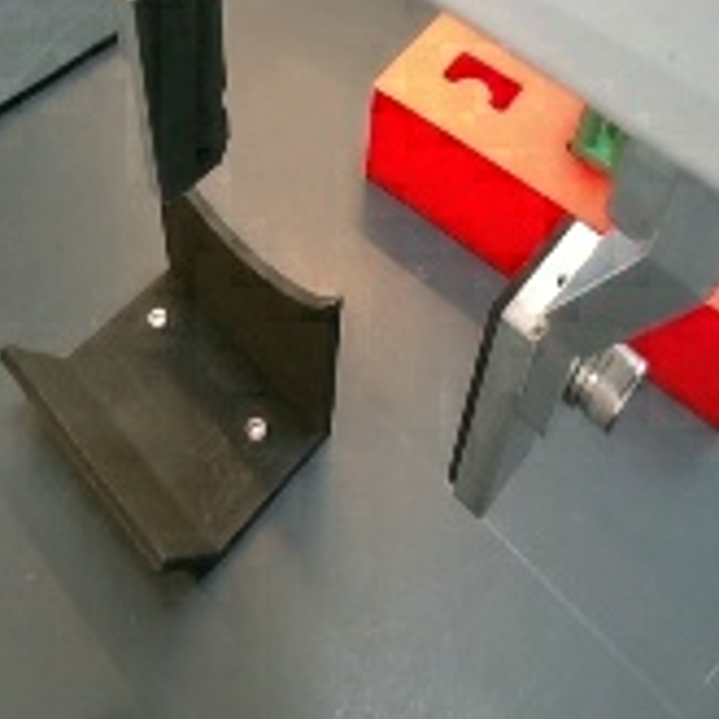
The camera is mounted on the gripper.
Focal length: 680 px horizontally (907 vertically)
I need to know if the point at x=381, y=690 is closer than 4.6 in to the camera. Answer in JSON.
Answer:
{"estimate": false}
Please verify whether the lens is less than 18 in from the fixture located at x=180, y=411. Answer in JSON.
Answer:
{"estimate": true}
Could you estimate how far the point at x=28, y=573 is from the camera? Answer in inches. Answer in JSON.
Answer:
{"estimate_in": 11.5}
